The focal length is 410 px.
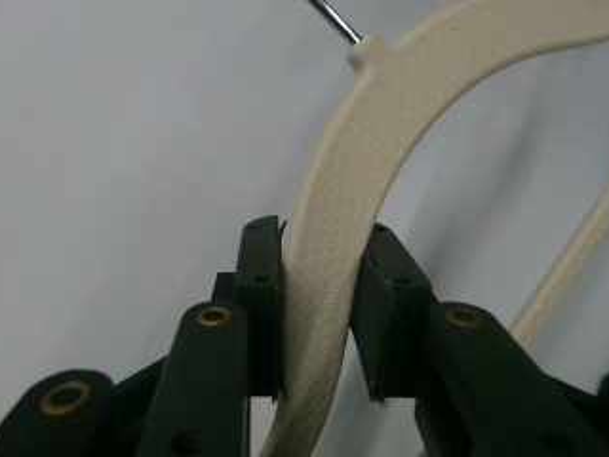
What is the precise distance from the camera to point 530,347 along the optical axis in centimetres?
13.5

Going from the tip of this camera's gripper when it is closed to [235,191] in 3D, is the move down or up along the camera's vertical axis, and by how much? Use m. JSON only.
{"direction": "up", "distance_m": 0.023}

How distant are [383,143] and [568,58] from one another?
5.95 inches

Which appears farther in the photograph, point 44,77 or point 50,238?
point 44,77

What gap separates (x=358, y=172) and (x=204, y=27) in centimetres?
19.1

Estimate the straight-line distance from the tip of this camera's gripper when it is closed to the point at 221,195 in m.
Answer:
0.074

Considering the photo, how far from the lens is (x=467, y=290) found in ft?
0.474

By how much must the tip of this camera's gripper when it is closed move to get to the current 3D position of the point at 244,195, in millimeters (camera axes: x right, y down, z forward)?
(-26, -22, 60)

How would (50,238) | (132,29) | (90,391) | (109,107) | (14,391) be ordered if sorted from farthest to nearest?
1. (132,29)
2. (109,107)
3. (50,238)
4. (14,391)
5. (90,391)

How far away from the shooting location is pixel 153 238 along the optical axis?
170mm

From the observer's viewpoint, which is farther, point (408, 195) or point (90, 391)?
point (408, 195)

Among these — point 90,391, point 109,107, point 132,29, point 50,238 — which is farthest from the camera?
point 132,29

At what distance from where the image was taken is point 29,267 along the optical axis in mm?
172

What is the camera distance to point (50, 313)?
6.31 inches

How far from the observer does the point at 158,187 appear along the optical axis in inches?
7.14

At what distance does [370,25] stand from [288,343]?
0.181 meters

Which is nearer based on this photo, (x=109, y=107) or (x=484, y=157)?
(x=484, y=157)

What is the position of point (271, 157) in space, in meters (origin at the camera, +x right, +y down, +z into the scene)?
(-0.015, -0.031, 0.180)

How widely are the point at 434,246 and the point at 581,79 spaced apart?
9.7 centimetres

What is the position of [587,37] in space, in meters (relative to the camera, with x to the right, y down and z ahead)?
(0.058, -0.040, 0.090)

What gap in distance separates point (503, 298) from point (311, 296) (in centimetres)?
9.0

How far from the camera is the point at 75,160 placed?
0.196 metres

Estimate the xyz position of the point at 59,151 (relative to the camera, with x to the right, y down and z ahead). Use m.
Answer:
(-0.124, -0.039, 0.200)

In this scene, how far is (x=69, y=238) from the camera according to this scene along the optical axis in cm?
17.5

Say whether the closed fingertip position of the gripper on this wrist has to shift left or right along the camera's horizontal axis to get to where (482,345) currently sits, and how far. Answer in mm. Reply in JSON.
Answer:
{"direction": "right", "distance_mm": 26}

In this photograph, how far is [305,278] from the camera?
79mm

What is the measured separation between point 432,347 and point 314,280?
0.024 metres
